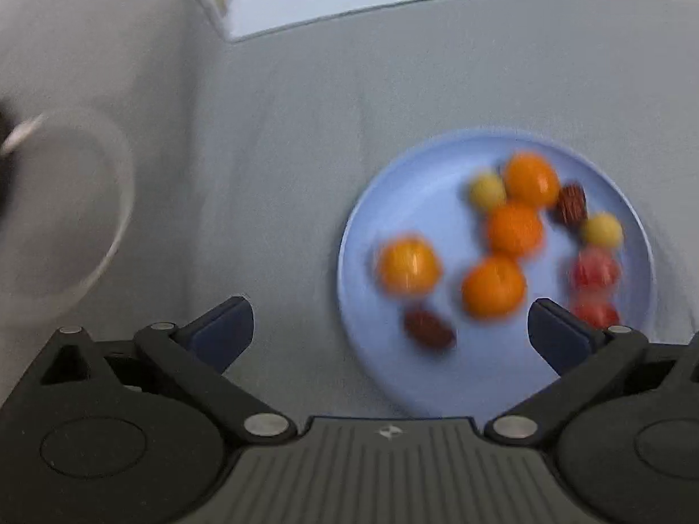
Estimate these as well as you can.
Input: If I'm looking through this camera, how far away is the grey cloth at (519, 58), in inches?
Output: 14.3 in.
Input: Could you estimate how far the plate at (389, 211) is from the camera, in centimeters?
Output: 28.1 cm.
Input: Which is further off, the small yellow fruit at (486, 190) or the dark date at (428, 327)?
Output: The small yellow fruit.
